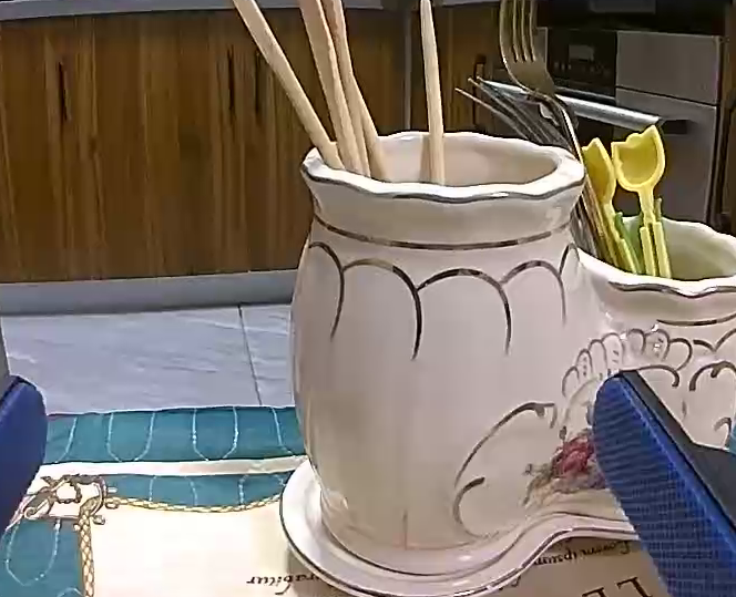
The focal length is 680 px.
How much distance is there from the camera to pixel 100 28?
4.518 ft

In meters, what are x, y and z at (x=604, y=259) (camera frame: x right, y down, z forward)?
(0.093, -0.013, 0.258)

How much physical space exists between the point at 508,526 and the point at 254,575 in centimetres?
9.3

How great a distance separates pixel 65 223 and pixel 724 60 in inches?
56.31

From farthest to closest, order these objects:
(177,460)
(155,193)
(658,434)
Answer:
(155,193) > (177,460) > (658,434)

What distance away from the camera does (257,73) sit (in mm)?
1515

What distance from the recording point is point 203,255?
1.646m

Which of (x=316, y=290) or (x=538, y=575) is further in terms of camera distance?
(x=538, y=575)

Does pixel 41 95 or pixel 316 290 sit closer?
pixel 316 290

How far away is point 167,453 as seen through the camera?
0.943ft

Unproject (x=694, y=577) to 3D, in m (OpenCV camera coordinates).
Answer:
(0.042, 0.037, 0.075)

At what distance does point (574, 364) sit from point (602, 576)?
10.3cm

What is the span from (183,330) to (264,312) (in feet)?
0.712

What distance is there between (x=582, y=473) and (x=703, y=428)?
0.148 ft

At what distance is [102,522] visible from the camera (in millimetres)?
249

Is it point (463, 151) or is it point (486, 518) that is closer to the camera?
point (486, 518)

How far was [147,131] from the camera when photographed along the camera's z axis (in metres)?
1.497

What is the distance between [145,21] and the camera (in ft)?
4.593

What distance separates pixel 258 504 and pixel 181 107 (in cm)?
138.8

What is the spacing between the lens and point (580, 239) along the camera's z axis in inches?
10.02

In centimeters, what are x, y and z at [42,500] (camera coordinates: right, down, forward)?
(-13.2, 8.8, 25.3)

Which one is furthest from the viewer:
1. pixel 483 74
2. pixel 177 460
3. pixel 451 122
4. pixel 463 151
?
pixel 451 122

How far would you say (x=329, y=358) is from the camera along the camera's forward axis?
0.628 feet
